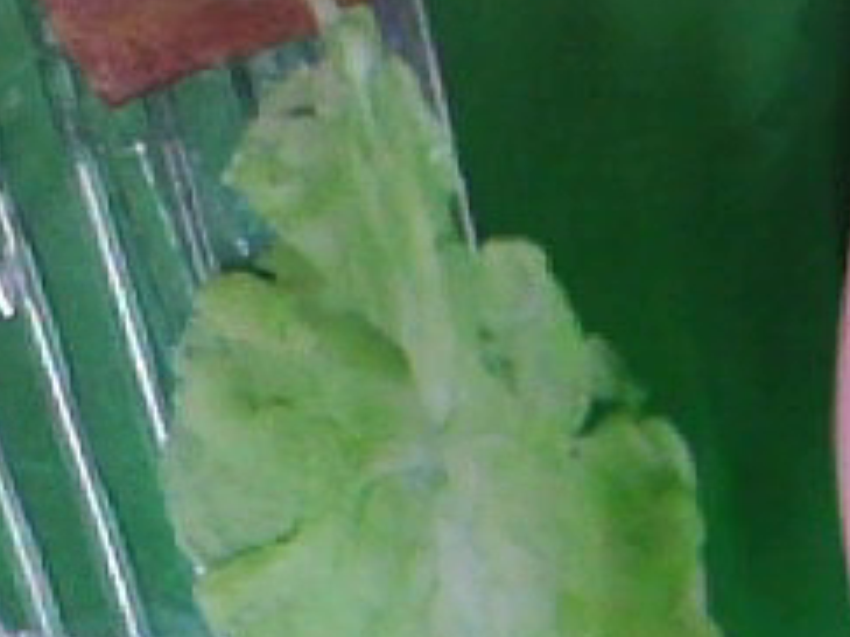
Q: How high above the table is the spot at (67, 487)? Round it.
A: 0.00m
